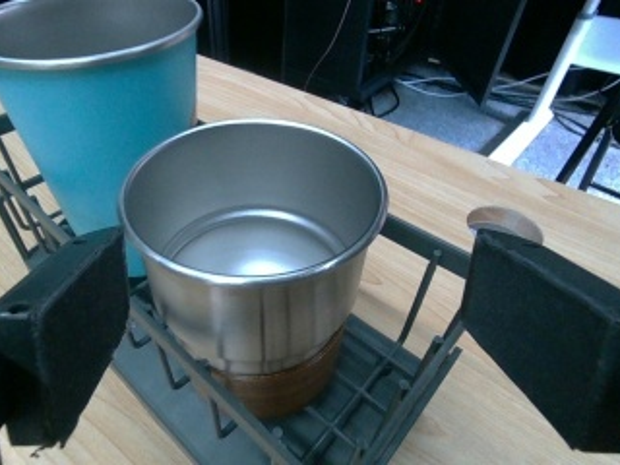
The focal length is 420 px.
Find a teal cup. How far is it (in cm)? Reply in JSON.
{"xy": [90, 105], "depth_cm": 13.4}
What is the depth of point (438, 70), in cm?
196.4
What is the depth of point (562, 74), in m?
1.411
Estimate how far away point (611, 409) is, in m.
0.062
